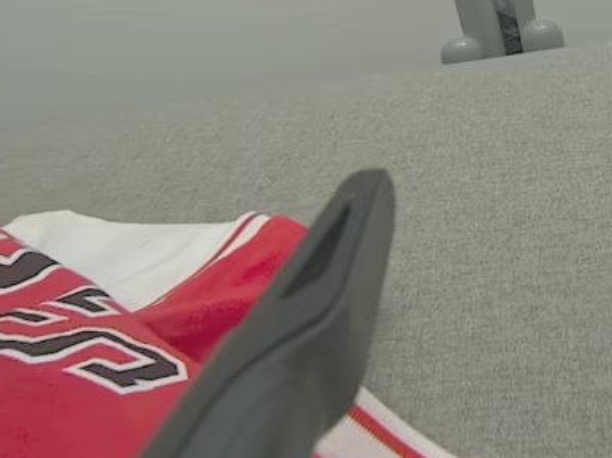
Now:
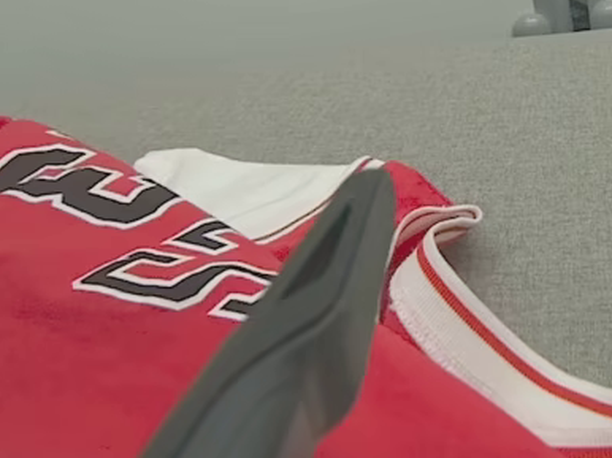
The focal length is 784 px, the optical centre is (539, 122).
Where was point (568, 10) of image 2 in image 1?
[499, 31]
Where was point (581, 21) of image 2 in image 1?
[514, 42]
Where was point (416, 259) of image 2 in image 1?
hidden
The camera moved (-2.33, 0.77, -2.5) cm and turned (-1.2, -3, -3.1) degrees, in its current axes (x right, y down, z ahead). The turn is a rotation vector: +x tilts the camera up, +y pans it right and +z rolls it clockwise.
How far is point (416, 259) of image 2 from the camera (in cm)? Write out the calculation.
In image 1: hidden, so can't triangulate
Depth ≈ 24.2 cm
